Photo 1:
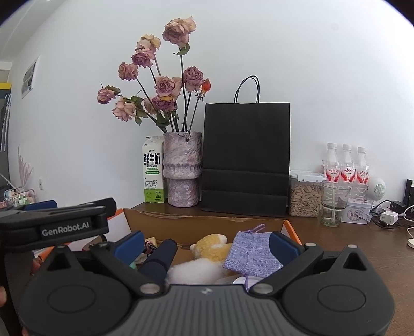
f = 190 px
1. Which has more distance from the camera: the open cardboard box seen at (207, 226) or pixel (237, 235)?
The open cardboard box seen at (207, 226).
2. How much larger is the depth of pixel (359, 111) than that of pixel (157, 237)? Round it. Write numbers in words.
Ten centimetres.
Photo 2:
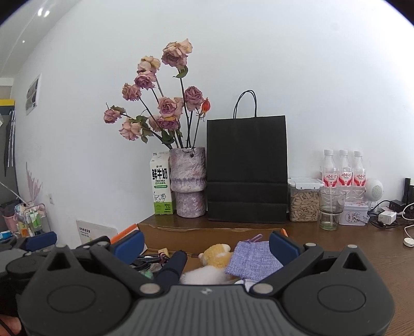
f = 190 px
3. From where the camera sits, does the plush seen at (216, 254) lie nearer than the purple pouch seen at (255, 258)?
No.
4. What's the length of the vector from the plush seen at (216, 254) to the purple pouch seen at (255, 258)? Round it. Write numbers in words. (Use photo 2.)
Eight centimetres.
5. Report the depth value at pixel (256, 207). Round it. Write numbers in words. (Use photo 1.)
Fifty-four centimetres.
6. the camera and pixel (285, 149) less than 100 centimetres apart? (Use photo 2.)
Yes.
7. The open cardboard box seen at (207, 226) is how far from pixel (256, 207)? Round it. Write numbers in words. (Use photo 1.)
Twenty-four centimetres.
